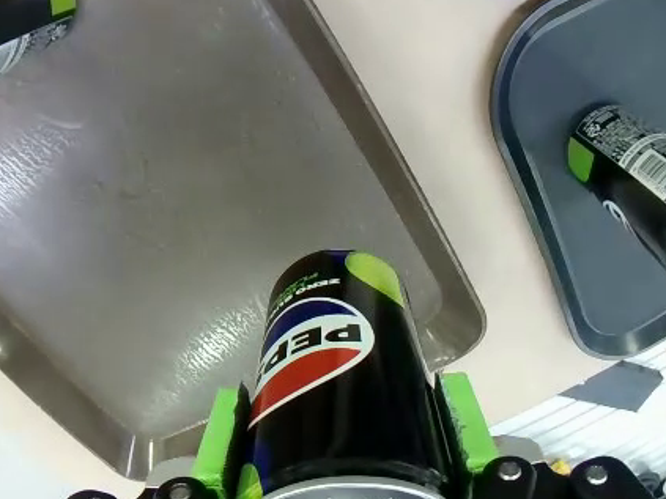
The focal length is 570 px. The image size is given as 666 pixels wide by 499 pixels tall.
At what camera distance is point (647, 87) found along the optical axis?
0.28m

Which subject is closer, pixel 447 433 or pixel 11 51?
pixel 447 433

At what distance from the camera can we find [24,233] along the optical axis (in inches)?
11.95

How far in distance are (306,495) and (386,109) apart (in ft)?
0.74

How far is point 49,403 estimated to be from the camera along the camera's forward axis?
0.35m

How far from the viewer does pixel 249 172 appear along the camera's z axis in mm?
296

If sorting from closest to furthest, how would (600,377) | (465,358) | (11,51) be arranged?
(11,51)
(465,358)
(600,377)

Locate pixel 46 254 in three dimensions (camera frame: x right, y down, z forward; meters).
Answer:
(-0.171, 0.003, 0.312)

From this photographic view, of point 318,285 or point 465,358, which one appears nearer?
point 318,285

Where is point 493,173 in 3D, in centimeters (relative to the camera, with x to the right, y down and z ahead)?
(9.0, -4.2, 30.9)

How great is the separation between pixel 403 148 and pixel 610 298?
0.19m

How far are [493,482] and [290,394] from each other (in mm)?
49

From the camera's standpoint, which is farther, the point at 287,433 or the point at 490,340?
the point at 490,340

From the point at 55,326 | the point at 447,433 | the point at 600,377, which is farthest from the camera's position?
the point at 600,377

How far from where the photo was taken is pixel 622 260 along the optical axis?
0.34m

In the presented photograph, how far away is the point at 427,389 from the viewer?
0.13 m

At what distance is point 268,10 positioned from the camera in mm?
253

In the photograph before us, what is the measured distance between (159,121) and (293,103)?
0.07 meters

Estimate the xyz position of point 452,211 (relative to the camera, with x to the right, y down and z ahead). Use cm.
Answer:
(6.8, -2.1, 32.0)

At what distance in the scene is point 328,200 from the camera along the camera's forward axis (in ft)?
1.01

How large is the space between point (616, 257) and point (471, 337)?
0.11 meters

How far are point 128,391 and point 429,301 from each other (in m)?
0.21

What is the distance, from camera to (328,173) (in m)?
0.30
